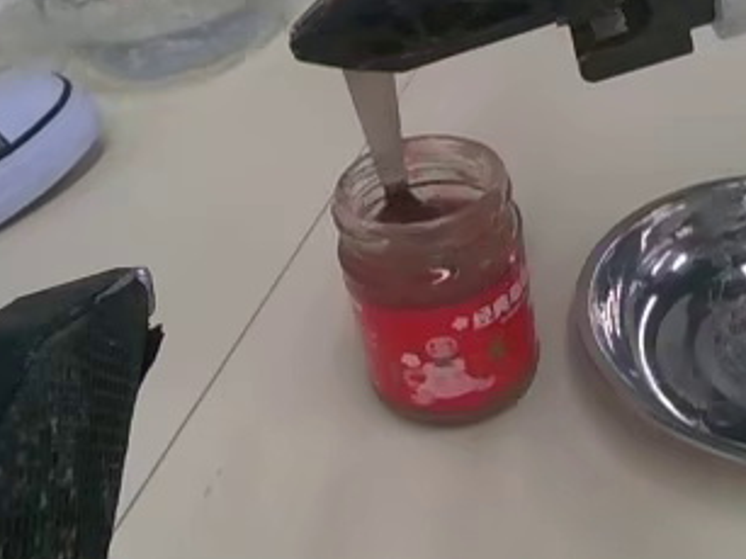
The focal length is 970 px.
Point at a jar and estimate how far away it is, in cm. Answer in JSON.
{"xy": [436, 268], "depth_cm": 26.0}
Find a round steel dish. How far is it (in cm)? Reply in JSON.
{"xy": [696, 326], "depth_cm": 30.5}
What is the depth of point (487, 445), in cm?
29.4
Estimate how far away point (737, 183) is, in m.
0.329
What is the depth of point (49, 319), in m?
0.078
